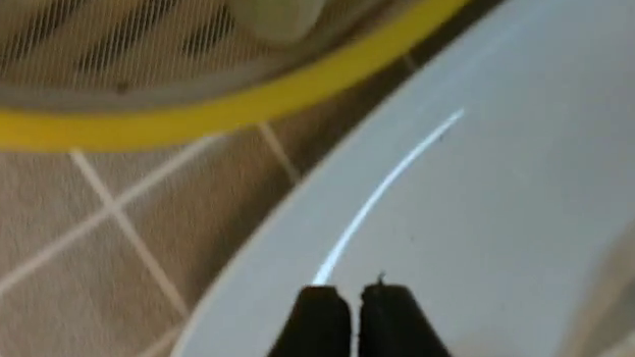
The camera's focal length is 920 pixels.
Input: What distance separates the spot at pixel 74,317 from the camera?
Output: 26.1 cm
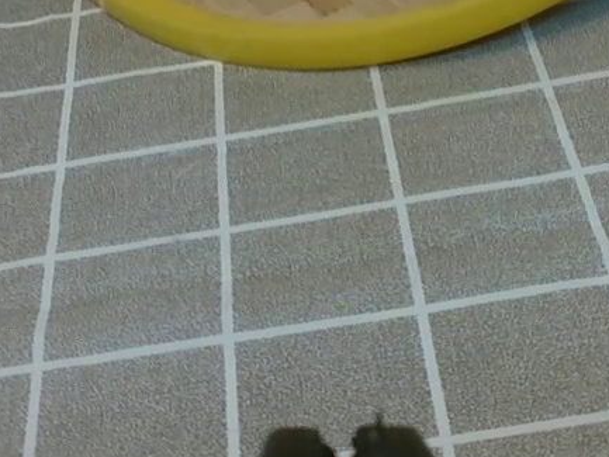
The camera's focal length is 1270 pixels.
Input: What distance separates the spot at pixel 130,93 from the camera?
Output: 39.2 cm
